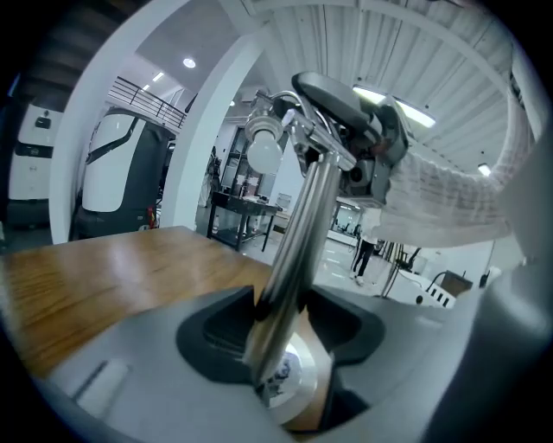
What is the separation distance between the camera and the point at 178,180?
784mm

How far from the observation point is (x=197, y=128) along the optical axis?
2.376 feet

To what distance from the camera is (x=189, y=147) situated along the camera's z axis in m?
0.74

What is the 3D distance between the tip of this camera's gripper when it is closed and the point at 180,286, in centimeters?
24.2

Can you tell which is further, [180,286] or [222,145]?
[222,145]

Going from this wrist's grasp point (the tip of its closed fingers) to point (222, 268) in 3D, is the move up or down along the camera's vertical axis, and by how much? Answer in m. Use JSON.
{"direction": "down", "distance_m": 0.072}

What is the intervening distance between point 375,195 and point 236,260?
1.251 ft

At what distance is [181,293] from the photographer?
19.5cm

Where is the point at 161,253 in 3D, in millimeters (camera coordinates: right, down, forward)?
(-305, 84, 265)

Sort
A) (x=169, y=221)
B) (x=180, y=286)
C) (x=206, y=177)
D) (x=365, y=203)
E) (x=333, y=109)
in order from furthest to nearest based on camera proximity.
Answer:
(x=206, y=177), (x=169, y=221), (x=180, y=286), (x=365, y=203), (x=333, y=109)

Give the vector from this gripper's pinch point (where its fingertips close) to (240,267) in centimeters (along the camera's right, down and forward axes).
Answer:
(-11.7, 7.8, 24.2)

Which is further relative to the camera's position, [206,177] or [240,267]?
[206,177]

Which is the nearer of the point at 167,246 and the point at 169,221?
the point at 167,246

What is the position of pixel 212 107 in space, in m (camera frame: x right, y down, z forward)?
(-0.501, -0.869, 0.742)

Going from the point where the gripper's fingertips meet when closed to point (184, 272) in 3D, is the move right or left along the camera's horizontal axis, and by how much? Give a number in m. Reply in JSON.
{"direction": "left", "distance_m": 0.226}

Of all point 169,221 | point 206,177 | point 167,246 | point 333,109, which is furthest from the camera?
point 206,177

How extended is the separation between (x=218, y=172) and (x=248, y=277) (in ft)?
10.38

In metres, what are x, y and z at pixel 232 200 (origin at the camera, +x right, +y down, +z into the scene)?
(-0.474, -0.217, 1.269)

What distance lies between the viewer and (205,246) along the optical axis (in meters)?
0.40

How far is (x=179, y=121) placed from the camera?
382.6 cm

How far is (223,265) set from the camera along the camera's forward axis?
0.34 metres

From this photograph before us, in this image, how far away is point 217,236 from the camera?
55.54 inches

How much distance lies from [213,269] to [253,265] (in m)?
0.12

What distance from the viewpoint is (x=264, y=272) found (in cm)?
36.8

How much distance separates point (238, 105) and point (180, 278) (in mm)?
6775

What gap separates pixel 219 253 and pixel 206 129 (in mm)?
972

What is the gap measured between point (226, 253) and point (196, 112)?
1.09 metres
